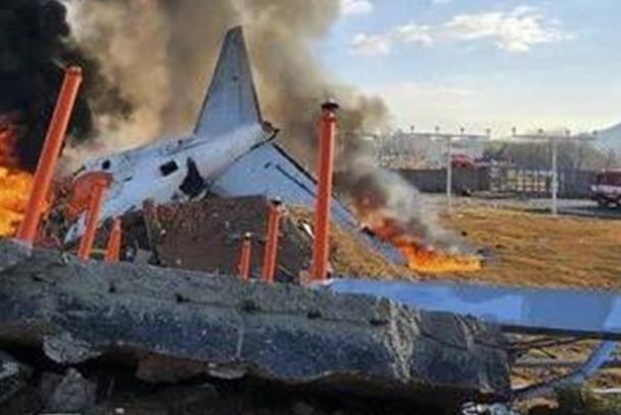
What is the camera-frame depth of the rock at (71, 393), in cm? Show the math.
Opposite edges: (39, 390), (96, 390)
Actual span parallel to the image plane ≈ 28.1 cm
Apparent span = 96 − 39 = 57 px
Focal length ≈ 690 px
Depth = focal length × actual span ÷ apparent span = 690 × 28.1 ÷ 57 = 340.2 cm
